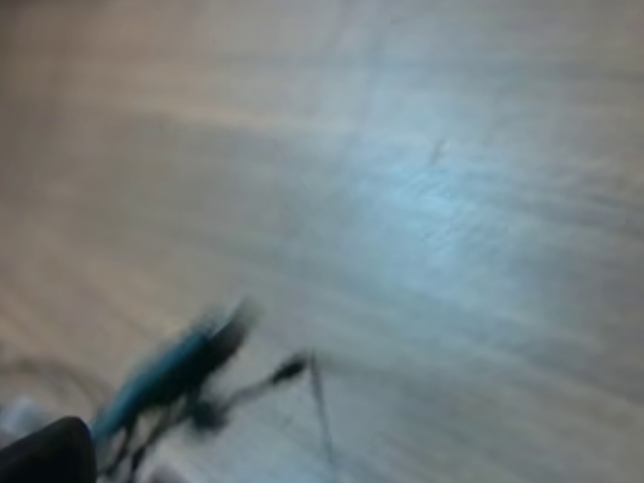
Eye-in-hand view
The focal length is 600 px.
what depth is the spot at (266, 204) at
About 38 centimeters.
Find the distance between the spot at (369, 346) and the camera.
About 31 centimeters from the camera.
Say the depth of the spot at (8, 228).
The camera is 61 centimeters from the spot at (8, 228).
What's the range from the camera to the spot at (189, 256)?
I'd say 42 centimeters.
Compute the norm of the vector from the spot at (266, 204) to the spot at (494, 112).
approx 16 centimeters
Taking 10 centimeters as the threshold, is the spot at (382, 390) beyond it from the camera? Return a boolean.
true
